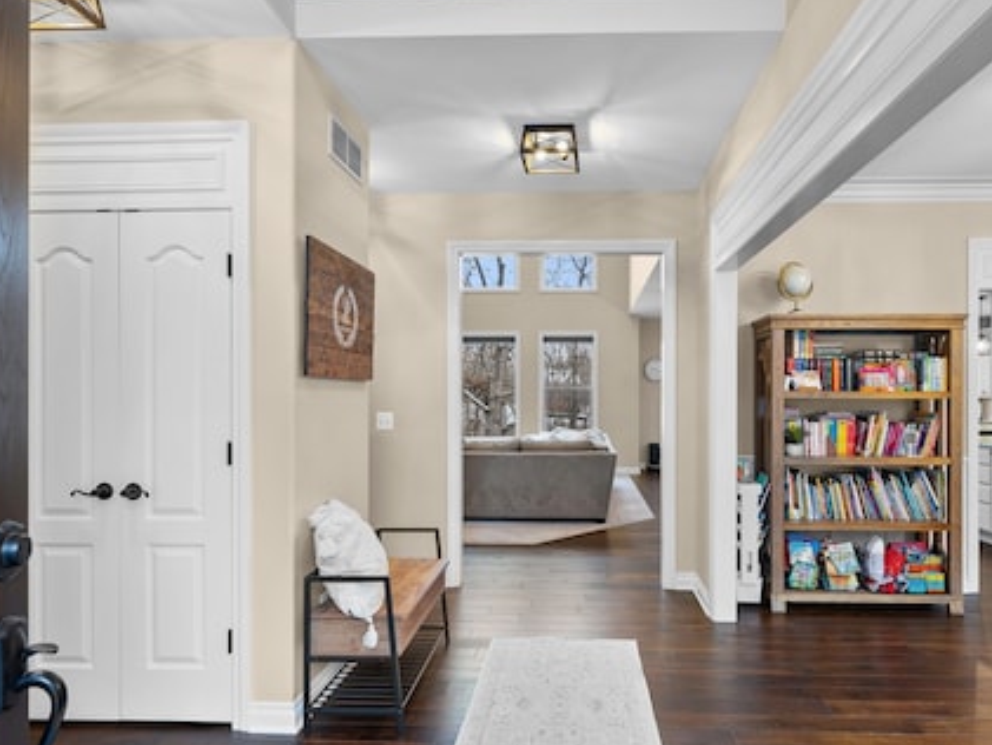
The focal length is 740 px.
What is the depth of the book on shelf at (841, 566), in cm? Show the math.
Endpoints: (842, 541), (842, 591)
True size ~ 30.1 cm
Size in the image = 591 - 541 = 50 px
Distance from the camera = focal length * true size / size in the image = 740 * 30.1 / 50 = 445.5 cm
